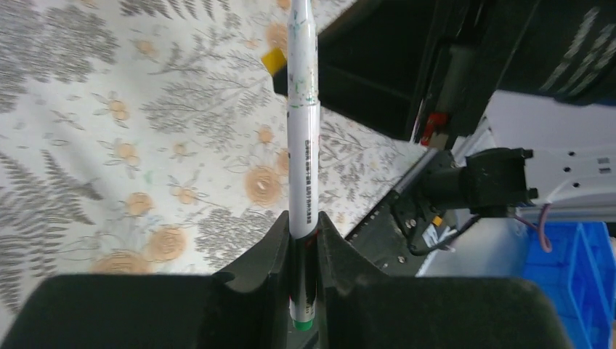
In this picture, how far from the camera is the spot at (293, 75)?
A: 0.224 metres
B: 0.137 metres
C: 0.084 metres
C
Estimate depth: the spot at (492, 22).
A: 0.194 metres
B: 0.098 metres
B
Guess how far the spot at (274, 292) is from the lens.
A: 0.033 metres
B: 0.072 metres
C: 0.016 metres
D: 0.007 metres
B
How far is the spot at (361, 145) away from the spot at (293, 75)?
A: 1.565 metres
B: 0.737 metres
C: 0.347 metres
C
